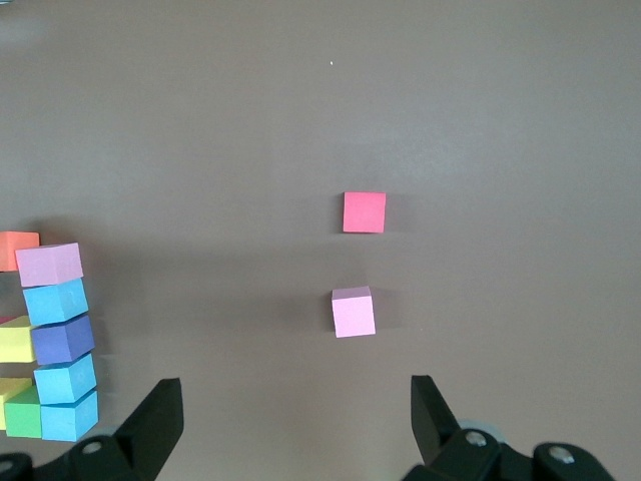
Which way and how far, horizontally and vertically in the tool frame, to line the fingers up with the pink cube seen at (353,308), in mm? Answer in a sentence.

Move the gripper 60 mm to the right and 89 mm down.

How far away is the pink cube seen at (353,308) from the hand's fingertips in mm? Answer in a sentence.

The gap is 429 mm.

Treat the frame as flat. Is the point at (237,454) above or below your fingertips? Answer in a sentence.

The point at (237,454) appears below the fingertips in the frame.

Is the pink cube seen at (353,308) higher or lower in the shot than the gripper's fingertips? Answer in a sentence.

In the shot, the pink cube seen at (353,308) appears higher than the gripper's fingertips.

